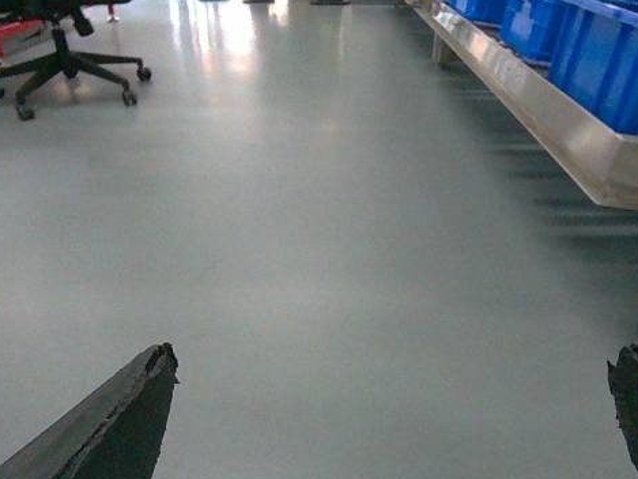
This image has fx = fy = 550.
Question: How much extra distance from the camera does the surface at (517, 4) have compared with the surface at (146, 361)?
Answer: 120.2 cm

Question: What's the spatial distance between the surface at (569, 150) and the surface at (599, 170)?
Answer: 10.3 cm

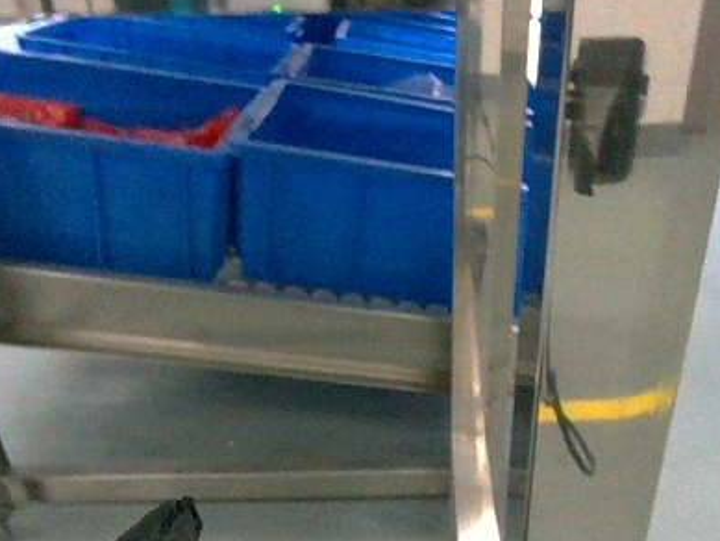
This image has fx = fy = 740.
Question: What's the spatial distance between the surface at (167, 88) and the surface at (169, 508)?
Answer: 112.7 cm

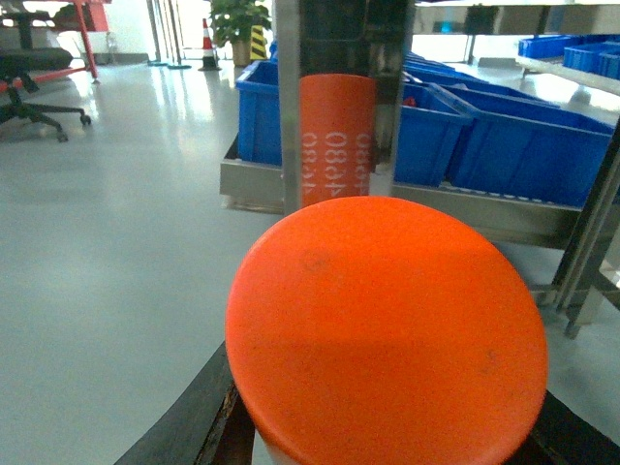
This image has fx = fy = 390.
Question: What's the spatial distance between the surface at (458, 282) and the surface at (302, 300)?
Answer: 2.5 cm

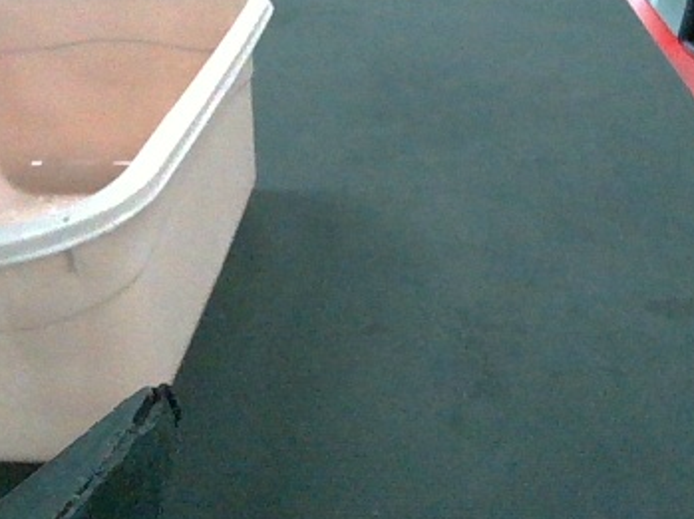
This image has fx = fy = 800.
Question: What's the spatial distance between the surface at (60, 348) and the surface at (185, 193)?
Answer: 9.9 cm

